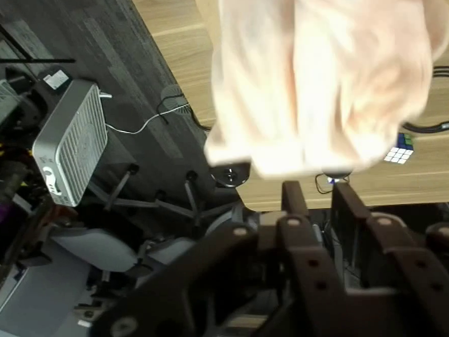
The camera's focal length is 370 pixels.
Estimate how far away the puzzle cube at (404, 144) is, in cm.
100.3
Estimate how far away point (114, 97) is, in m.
2.132
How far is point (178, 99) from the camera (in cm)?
208.0
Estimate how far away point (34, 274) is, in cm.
234.8
